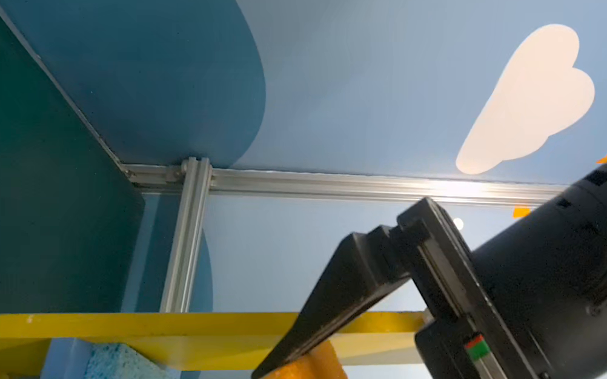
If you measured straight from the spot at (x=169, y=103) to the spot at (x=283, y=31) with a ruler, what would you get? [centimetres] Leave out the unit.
19.3
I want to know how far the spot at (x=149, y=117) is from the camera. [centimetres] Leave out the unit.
61.0
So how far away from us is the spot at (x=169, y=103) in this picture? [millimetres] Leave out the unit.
585
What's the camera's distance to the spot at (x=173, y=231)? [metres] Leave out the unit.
0.702
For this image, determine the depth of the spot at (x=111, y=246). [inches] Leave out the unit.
24.0
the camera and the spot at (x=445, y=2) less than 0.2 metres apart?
no
